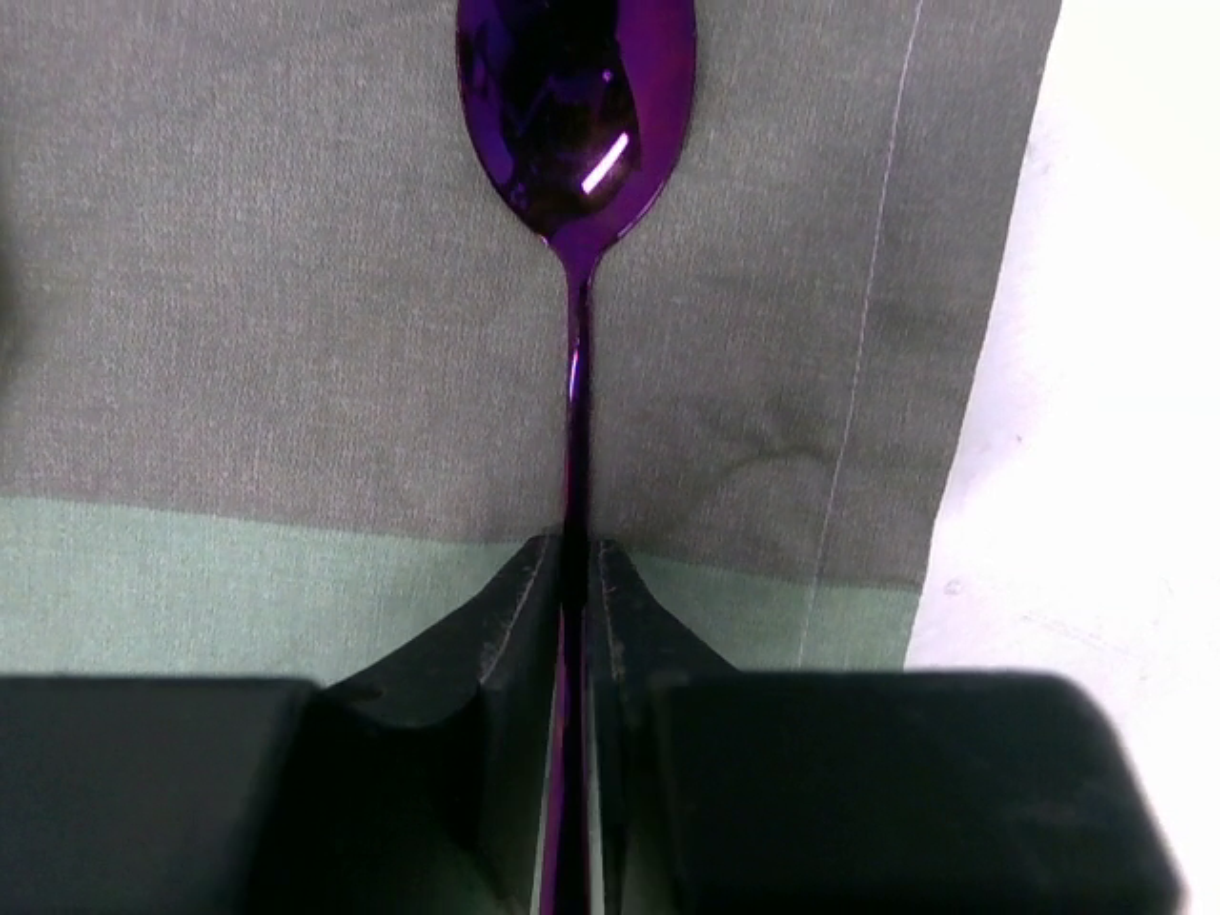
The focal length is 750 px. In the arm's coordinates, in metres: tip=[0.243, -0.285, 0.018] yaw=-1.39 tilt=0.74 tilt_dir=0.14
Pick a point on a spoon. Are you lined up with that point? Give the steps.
Spoon: at (578, 86)
Going straight down, the gripper lands at: (574, 554)
Error right in the picture ≈ 0.001 m
Error up in the picture ≈ 0.083 m
Picture right, in the arm's axes = (cos(yaw), sin(yaw)) = (cos(-1.39), sin(-1.39)) = (0.180, -0.984)
Picture up, in the arm's axes = (-sin(yaw), cos(yaw)) = (0.984, 0.180)
Move = error right * picture right + error up * picture up = 0.001 * (0.180, -0.984) + 0.083 * (0.984, 0.180) = (0.082, 0.014) m
Target = tip + move = (0.243, -0.285) + (0.082, 0.014) = (0.325, -0.271) m
Length of the move = sqrt(0.082^2 + 0.014^2) = 0.083 m
Lined up (within 0.02 m)? 0.083 >= 0.02, so no
